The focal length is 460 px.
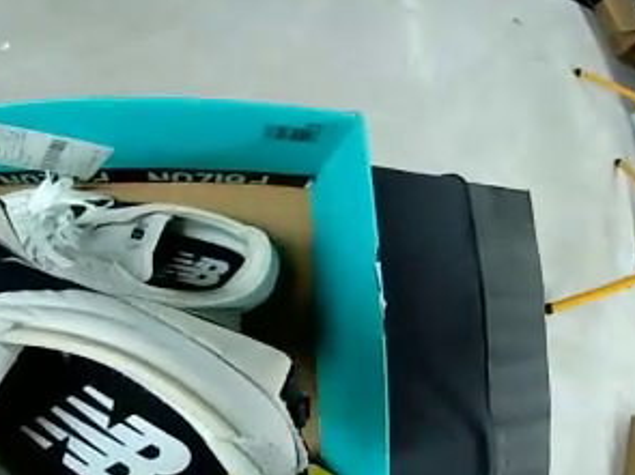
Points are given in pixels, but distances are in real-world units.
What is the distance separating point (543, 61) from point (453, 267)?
185.0cm

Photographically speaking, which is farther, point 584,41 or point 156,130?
point 584,41

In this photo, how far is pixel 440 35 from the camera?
5.509 feet

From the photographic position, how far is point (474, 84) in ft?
5.398

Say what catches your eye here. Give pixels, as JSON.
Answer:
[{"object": "shoe", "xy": [35, 398]}]

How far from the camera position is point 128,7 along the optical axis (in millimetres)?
1385

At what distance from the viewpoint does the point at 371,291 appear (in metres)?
0.298

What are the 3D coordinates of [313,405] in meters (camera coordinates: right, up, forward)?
(-0.003, -0.155, 0.399)

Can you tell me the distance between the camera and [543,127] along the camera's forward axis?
1.693m

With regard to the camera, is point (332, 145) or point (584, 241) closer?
point (332, 145)

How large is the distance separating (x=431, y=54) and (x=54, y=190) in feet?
5.315

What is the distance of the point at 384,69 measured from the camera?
1546 mm

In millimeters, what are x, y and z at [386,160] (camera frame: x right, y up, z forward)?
(223, 253, 1440)

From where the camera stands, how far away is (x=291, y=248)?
43.7cm

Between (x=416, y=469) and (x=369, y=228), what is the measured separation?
10.92 inches

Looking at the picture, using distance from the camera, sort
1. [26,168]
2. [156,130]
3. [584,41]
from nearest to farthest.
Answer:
[156,130] < [26,168] < [584,41]

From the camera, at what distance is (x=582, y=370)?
4.698ft

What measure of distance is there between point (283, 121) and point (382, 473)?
25.6 cm
